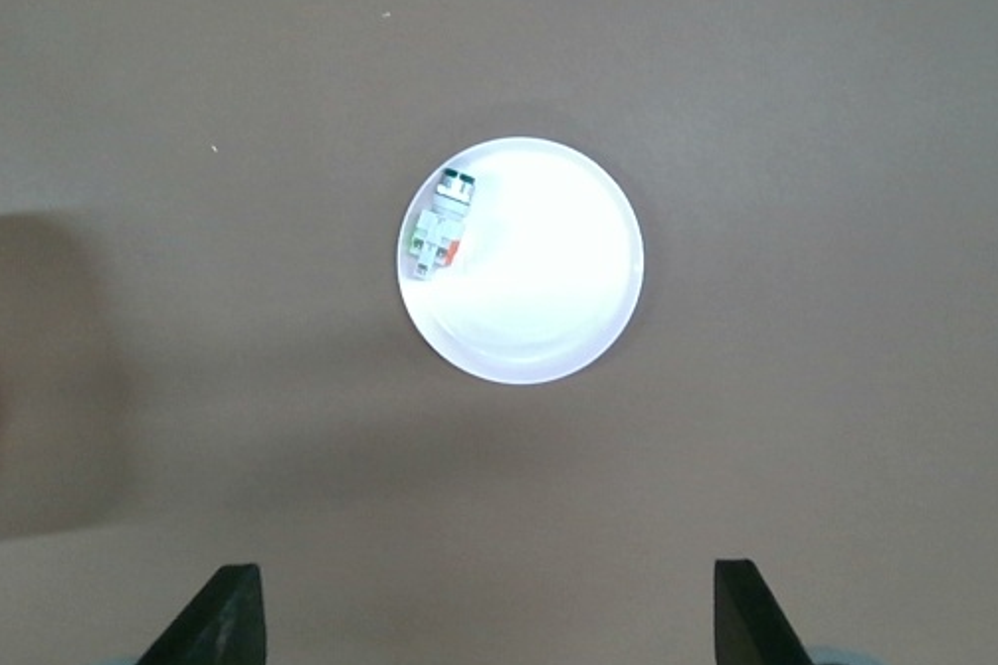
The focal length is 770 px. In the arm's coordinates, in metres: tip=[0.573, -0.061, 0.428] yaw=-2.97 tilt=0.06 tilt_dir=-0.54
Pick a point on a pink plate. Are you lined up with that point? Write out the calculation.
Pink plate: at (545, 295)
Spot straight below the gripper: (543, 330)
Offset right in the picture ≈ 0.002 m
Offset up in the picture ≈ 0.027 m
Picture right, in the arm's axes = (cos(yaw), sin(yaw)) = (cos(-2.97), sin(-2.97)) = (-0.985, -0.171)
Picture up, in the arm's axes = (-sin(yaw), cos(yaw)) = (0.171, -0.985)
Move = offset right · picture right + offset up · picture up = 0.002 · (-0.985, -0.171) + 0.027 · (0.171, -0.985) = (0.003, -0.027) m
Goal = tip + move = (0.573, -0.061) + (0.003, -0.027) = (0.576, -0.088) m
Length of the move = √(0.003² + (-0.027)²) = 0.027 m
Lined up (within 0.02 m)? 0.027 ≥ 0.02, so no
